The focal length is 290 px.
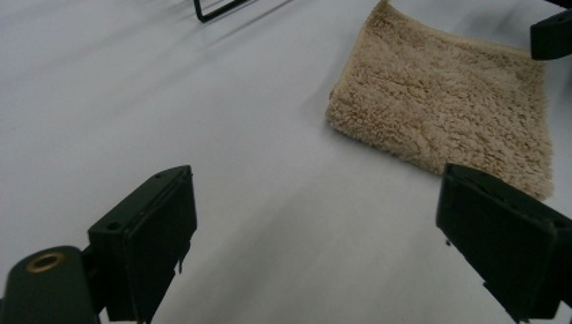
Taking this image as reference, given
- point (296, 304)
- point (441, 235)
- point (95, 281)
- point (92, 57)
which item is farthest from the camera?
point (92, 57)

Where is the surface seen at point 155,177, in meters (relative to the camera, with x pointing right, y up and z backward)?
(-0.038, -0.005, -0.087)

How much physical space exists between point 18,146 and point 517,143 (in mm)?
274

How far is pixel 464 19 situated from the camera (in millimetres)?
259

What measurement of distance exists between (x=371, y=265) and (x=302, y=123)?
0.088 m

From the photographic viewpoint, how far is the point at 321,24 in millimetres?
235

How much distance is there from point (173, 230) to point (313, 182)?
91 millimetres

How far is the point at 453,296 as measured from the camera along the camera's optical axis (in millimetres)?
131

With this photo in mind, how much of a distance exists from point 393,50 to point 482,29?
0.115 meters

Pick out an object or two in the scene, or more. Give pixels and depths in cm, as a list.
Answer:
- cloth (447, 114): 17.4 cm

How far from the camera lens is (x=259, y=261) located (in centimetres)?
13.3

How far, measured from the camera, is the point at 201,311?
0.121 m

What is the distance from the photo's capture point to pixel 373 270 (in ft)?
0.442

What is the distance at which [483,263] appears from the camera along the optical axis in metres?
0.076

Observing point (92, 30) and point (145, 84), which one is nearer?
point (145, 84)

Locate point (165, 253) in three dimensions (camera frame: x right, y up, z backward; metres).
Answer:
(-0.031, -0.024, -0.075)

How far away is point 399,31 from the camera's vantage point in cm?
21.1

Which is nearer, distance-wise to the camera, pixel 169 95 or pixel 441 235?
pixel 441 235
